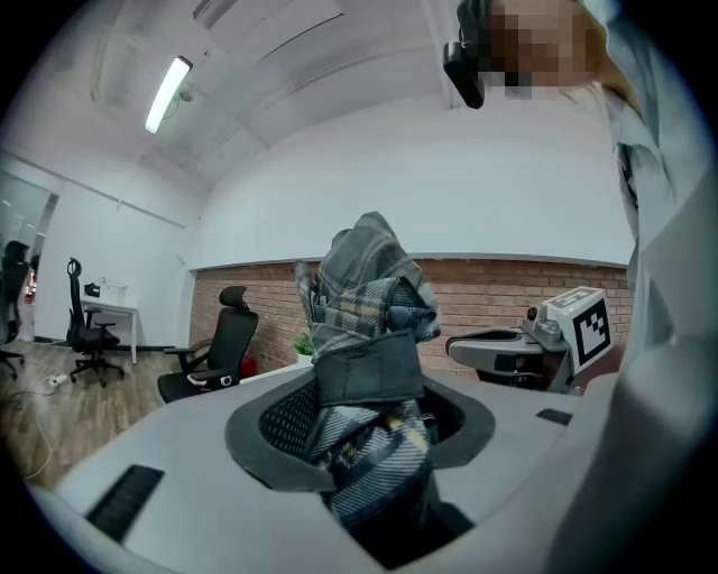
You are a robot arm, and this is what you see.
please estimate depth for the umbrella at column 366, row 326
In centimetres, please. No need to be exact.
Roughly 10 cm
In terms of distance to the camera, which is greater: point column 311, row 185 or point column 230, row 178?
Point column 230, row 178
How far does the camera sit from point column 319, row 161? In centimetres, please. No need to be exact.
Roughly 133 cm
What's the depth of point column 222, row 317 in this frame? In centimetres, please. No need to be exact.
Roughly 129 cm
